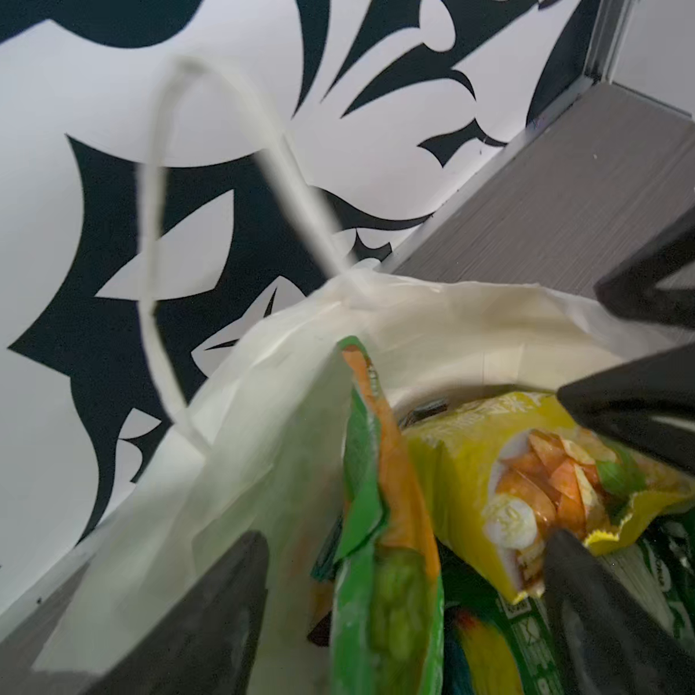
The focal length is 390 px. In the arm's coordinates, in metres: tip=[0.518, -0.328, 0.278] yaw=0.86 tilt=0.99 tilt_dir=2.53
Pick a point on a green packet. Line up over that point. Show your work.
Green packet: pixel (501, 659)
Where the gripper would land: (410, 558)
Error right in the picture ≈ 0.028 m
Error up in the picture ≈ -0.035 m
Picture right, in the arm's axes = (cos(yaw), sin(yaw)) = (cos(0.86), sin(0.86)) = (0.652, 0.758)
Picture up, in the arm's axes = (-sin(yaw), cos(yaw)) = (-0.758, 0.652)
Move = error right × picture right + error up × picture up = 0.028 × (0.652, 0.758) + (-0.035) × (-0.758, 0.652) = (0.045, -0.002) m
New position = tip + move = (0.518, -0.328) + (0.045, -0.002) = (0.563, -0.330) m
Distance to move = √(0.045² + (-0.002)²) = 0.045 m
Lined up before moving (within 0.02 m)? 0.045 ≥ 0.02, so no
